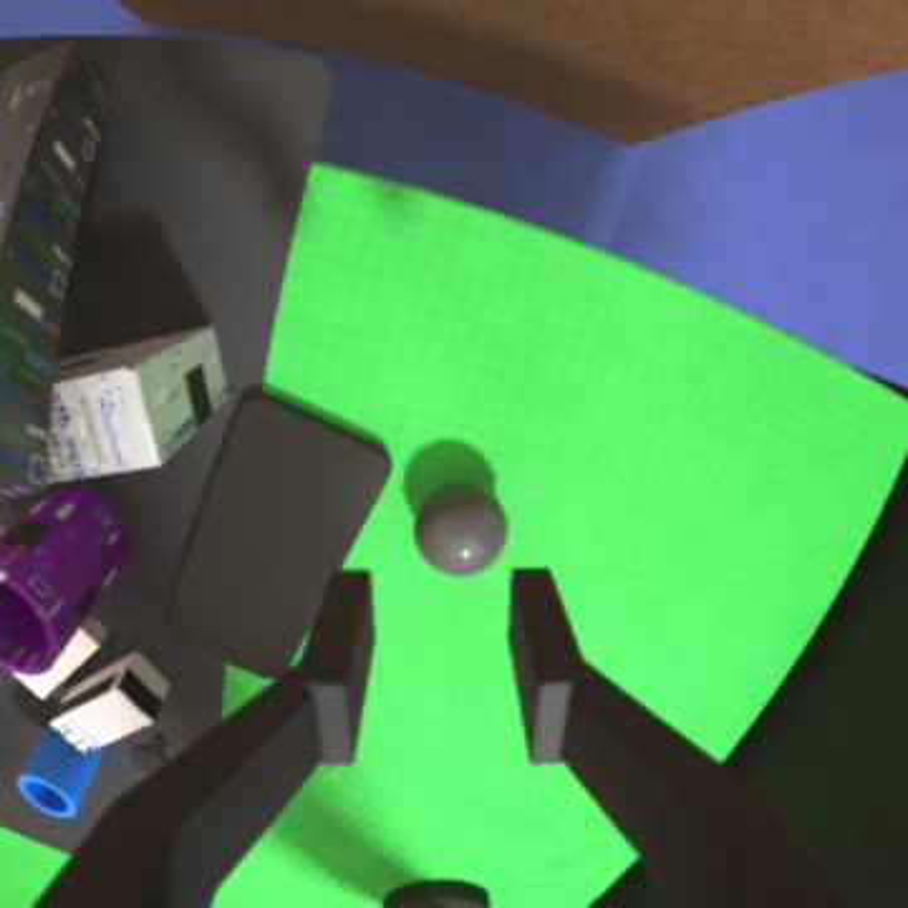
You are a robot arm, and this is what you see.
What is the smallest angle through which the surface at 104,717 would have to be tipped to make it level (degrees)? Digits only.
0

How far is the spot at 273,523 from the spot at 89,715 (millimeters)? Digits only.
161

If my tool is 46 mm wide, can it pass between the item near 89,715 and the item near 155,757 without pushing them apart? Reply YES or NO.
NO

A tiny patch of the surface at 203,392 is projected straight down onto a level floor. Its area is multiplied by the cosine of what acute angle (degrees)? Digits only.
90

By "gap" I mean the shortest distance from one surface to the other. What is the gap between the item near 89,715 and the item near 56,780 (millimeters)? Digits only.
12

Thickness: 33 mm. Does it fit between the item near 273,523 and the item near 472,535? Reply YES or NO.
NO

